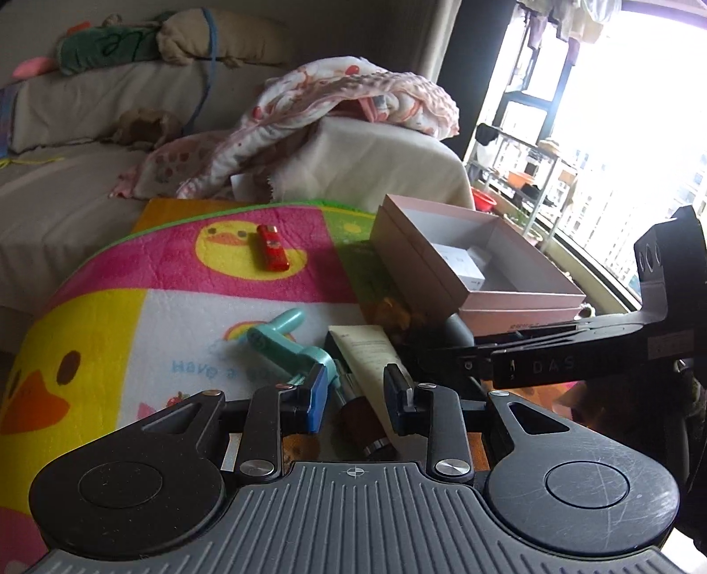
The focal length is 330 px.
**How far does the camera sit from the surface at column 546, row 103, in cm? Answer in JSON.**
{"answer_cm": 211}

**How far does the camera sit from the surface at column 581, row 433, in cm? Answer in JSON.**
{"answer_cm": 6}

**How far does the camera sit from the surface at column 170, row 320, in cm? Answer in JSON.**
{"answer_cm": 23}

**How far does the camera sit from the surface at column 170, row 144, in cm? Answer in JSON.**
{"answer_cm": 60}

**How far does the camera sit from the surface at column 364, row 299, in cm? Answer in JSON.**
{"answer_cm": 32}

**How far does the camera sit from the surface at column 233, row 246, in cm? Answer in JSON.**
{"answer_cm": 34}

